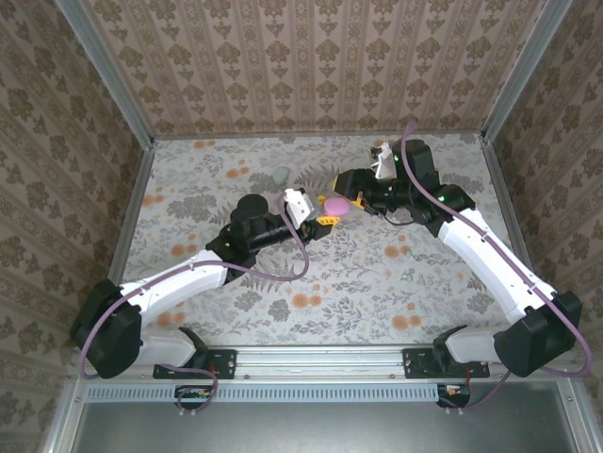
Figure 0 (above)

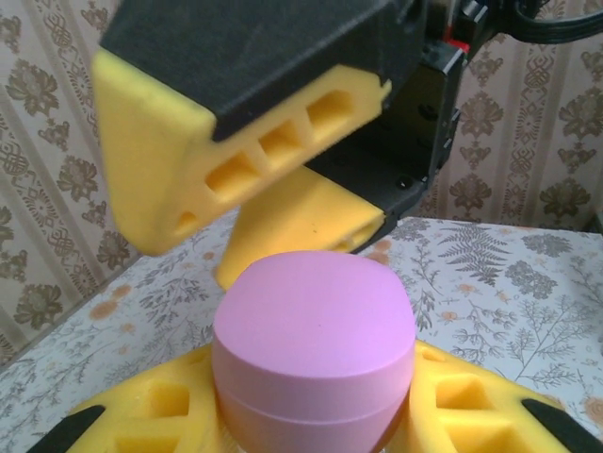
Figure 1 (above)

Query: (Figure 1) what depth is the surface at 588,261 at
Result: 49.0 centimetres
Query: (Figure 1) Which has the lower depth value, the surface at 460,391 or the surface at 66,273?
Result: The surface at 460,391
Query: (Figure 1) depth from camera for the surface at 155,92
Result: 6.2 centimetres
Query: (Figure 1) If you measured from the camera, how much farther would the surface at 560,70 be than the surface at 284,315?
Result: 43.5 centimetres
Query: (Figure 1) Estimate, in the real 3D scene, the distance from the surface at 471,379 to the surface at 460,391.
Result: 0.3 centimetres
